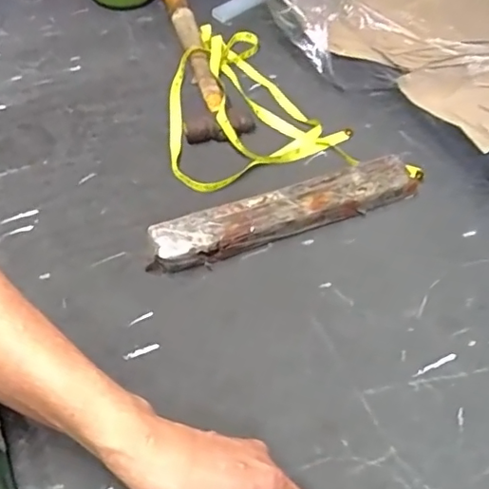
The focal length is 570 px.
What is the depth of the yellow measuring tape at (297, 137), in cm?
64.2
